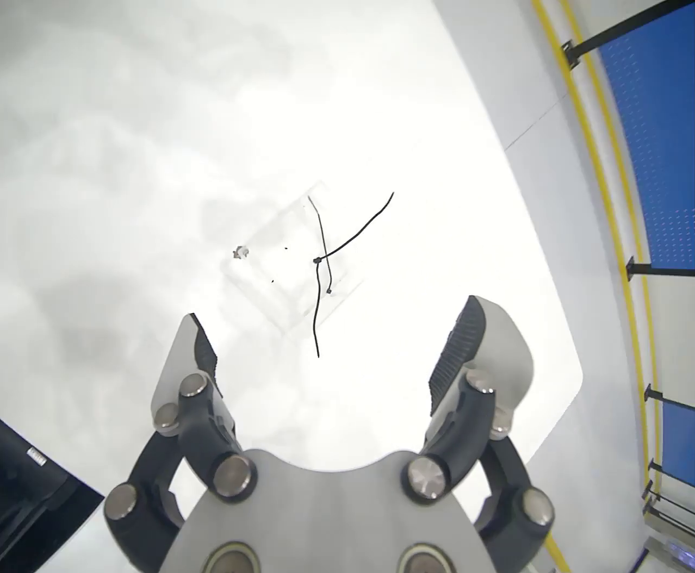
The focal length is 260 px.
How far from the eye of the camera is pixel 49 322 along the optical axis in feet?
0.610

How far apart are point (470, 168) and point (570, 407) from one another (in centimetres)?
210.1

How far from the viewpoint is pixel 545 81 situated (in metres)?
1.168

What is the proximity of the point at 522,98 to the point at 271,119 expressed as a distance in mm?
1441

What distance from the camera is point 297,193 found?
256 mm

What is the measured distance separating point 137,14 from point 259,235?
0.689 ft

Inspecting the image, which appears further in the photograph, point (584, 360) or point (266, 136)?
point (584, 360)

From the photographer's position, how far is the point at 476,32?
39.27 inches

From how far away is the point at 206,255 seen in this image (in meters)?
0.230

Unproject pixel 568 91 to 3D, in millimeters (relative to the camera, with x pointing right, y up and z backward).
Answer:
(1131, 995, -1234)

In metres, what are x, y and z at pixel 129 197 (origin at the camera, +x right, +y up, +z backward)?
(-0.178, 0.072, -0.201)

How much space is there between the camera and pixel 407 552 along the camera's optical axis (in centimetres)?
4.6

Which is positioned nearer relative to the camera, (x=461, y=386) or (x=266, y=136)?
(x=461, y=386)

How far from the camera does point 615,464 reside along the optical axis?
6.814 feet

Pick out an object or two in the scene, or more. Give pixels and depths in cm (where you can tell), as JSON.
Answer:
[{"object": "clear flat plate", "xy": [260, 288]}, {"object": "small grey scrap", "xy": [240, 251], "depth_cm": 24.1}]

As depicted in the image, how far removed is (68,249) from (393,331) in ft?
1.023

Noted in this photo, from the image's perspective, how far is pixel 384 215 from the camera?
11.71 inches

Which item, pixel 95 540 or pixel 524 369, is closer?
pixel 524 369
